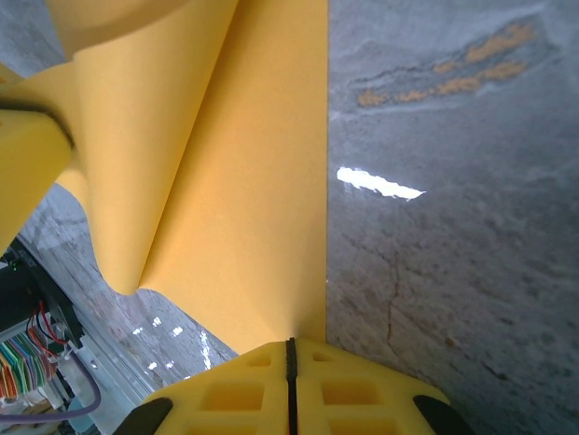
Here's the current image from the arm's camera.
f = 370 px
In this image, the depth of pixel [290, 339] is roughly 8.9 cm.
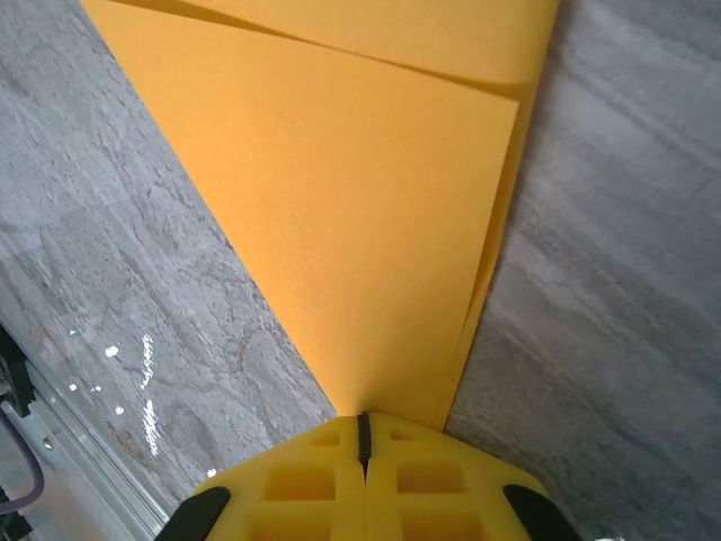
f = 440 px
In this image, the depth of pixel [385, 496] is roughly 6.1 cm.
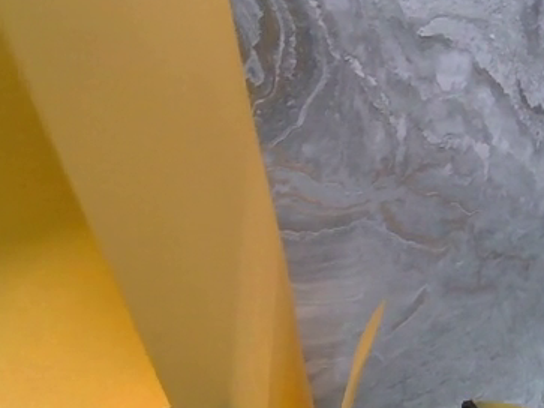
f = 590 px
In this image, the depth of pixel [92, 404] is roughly 13.7 cm.
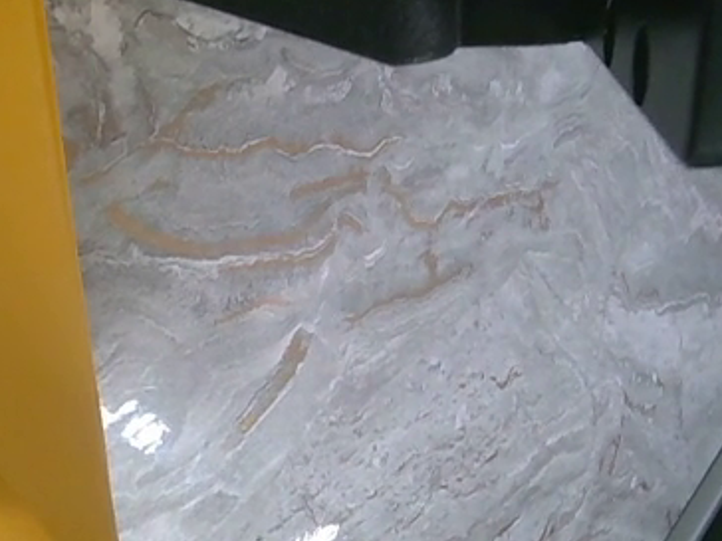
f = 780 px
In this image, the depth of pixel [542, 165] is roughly 22.1 cm.
